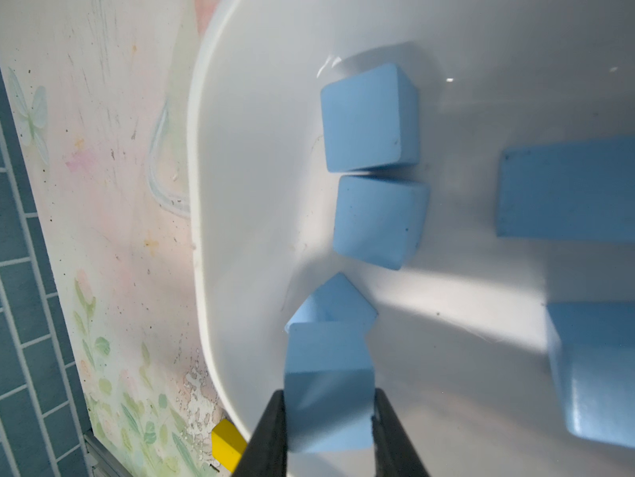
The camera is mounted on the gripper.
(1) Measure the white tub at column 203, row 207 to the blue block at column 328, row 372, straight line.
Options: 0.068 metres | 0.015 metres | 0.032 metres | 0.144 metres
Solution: 0.068 metres
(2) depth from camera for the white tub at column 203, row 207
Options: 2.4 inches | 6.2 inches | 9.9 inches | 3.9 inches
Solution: 3.9 inches
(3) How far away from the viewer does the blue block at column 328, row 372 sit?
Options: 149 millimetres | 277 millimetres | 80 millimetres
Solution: 80 millimetres
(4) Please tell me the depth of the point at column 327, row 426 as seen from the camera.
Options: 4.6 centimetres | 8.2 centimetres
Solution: 8.2 centimetres
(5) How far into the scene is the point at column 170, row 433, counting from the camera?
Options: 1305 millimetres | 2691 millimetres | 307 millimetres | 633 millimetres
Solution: 307 millimetres
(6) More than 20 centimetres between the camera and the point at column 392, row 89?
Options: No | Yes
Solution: No
